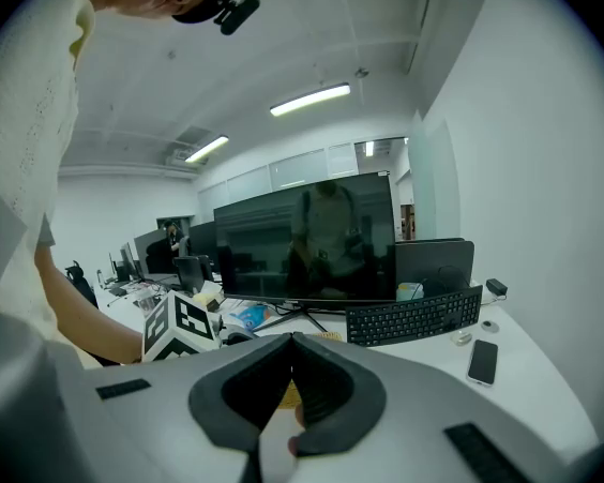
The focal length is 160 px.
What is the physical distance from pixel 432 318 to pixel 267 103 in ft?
12.293

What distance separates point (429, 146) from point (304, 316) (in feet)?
7.793

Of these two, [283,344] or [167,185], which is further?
[167,185]

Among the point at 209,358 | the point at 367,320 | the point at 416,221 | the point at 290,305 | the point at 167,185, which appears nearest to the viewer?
the point at 209,358

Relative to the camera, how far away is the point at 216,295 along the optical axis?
0.745m

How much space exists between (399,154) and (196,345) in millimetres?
3419

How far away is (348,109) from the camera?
234.8cm

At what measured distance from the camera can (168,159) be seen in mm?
2887

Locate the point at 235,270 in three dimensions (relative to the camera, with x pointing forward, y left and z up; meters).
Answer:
(0.563, 0.248, -0.106)

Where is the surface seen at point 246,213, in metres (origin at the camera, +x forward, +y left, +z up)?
(0.534, 0.188, 0.097)

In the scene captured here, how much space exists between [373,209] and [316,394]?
0.419m

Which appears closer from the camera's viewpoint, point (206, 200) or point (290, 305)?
point (290, 305)

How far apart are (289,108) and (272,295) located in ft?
8.545

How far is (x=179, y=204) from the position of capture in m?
3.404

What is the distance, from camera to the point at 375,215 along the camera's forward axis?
0.405 meters

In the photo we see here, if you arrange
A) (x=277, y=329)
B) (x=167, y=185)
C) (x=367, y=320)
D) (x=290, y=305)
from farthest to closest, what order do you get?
(x=167, y=185), (x=290, y=305), (x=277, y=329), (x=367, y=320)

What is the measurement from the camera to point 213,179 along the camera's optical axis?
3443 mm

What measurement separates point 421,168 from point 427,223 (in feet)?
2.540

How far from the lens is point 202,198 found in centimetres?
365.2

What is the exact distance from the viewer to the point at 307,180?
283.7cm

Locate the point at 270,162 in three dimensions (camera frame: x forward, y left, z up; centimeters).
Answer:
(295.7, 60.1, 154.8)

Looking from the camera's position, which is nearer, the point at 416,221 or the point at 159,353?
the point at 159,353

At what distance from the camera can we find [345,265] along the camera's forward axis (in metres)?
0.435
